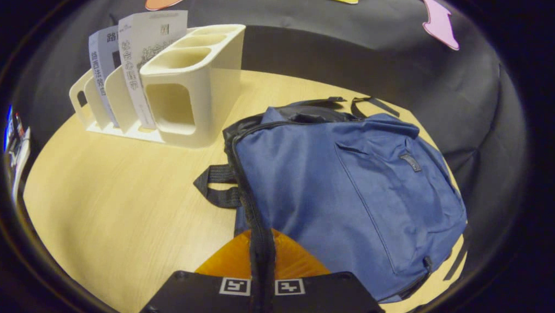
The point at 141,227 lies at roughly 20.4 centimeters from the camera.
The point at 151,222 and the point at 137,128 sit about 27.8 centimeters from each other.
The depth at the point at 276,38 is 47.8 centimeters.
Depth-wise, the point at 151,222 exceeds the point at 224,284 by 15.3 centimeters.
Looking at the point at 282,279 and the point at 137,128, the one further back is the point at 137,128.
The range from the camera to the point at 347,149 is 28.4 centimeters.
The actual distance between the point at 276,38 and the point at 282,279 is close to 65.8 centimeters.
